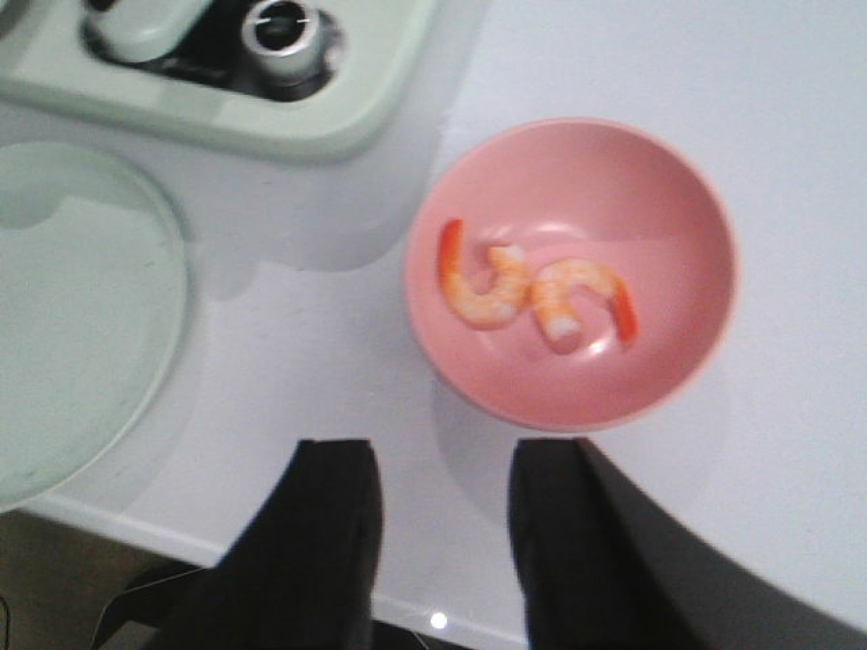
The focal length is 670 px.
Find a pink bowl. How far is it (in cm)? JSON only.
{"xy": [598, 190], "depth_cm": 31.6}
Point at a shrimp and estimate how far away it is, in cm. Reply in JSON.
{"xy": [495, 308], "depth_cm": 31.7}
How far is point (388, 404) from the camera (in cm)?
32.6
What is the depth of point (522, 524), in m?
0.10
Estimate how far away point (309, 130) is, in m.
0.31
